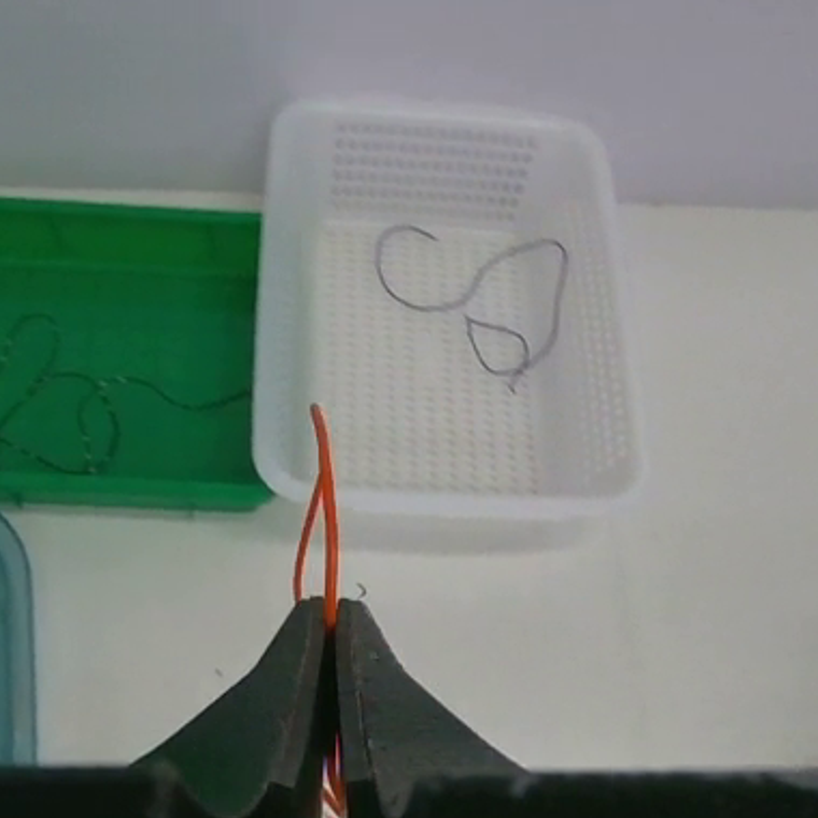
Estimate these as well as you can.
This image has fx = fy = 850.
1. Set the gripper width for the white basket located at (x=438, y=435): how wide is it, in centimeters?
about 26.3cm
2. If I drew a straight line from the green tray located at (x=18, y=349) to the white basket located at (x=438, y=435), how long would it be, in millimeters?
about 342mm
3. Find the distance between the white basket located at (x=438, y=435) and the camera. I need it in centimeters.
about 66.6cm
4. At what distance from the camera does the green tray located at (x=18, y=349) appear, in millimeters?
about 679mm
